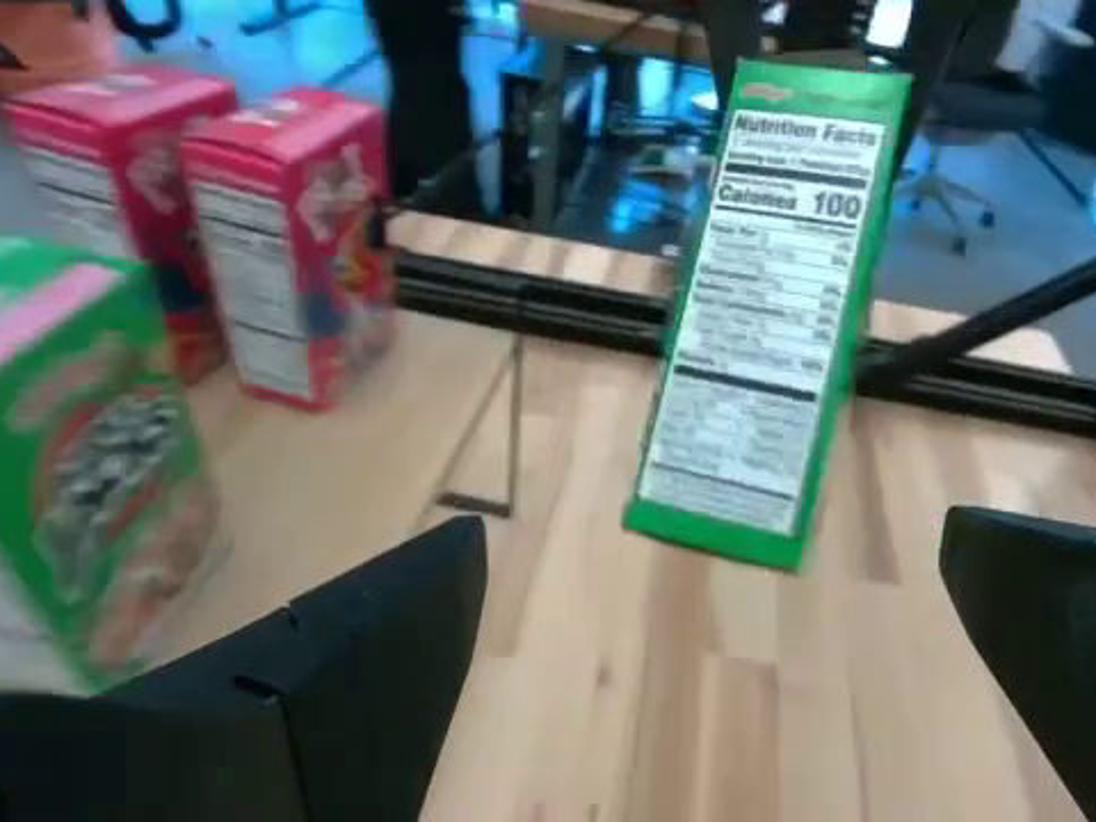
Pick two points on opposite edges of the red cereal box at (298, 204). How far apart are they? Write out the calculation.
Real span ≈ 12.2 cm
Edge pixels: (273, 99), (342, 386)
Apparent span = √((342 - 273)² + (386 - 99)²) = 295 px
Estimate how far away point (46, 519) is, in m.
0.185
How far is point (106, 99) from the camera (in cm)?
27.6
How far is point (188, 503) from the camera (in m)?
0.243
